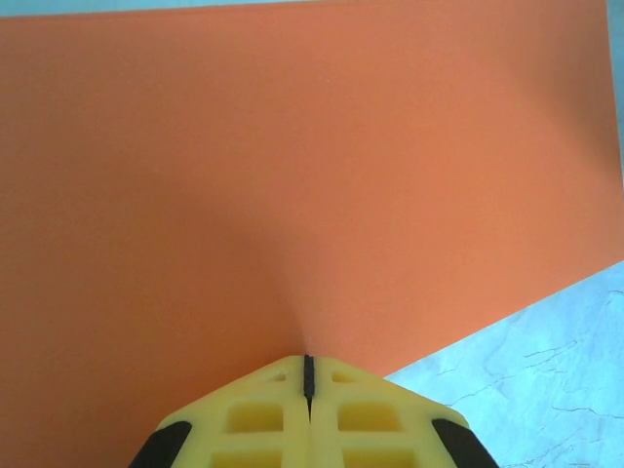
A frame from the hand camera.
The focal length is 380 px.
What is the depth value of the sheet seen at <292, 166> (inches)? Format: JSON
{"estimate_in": 3.4}
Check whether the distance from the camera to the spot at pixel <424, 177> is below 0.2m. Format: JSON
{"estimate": true}
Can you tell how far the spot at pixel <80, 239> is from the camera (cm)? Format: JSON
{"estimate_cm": 7.0}
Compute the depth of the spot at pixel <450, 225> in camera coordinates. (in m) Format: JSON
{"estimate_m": 0.110}
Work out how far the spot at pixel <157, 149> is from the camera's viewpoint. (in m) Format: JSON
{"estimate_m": 0.074}
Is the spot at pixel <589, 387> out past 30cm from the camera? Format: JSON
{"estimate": false}
